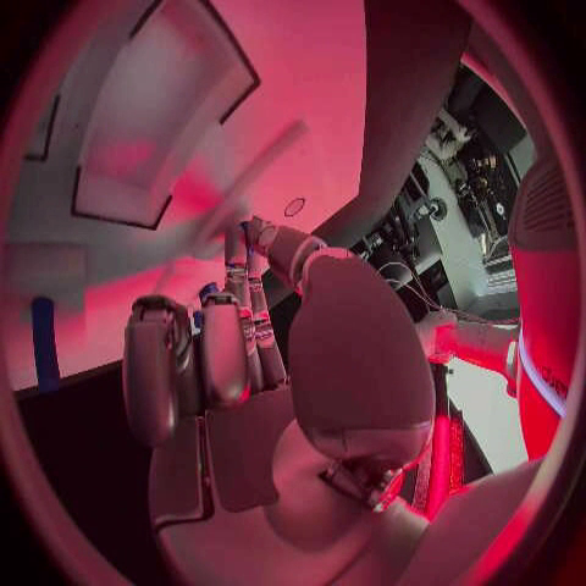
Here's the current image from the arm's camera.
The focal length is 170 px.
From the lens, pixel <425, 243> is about 115 cm away.
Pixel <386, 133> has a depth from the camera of 12 cm.
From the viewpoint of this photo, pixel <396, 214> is 48 cm away.
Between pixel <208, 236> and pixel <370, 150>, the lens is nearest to pixel <208, 236>.
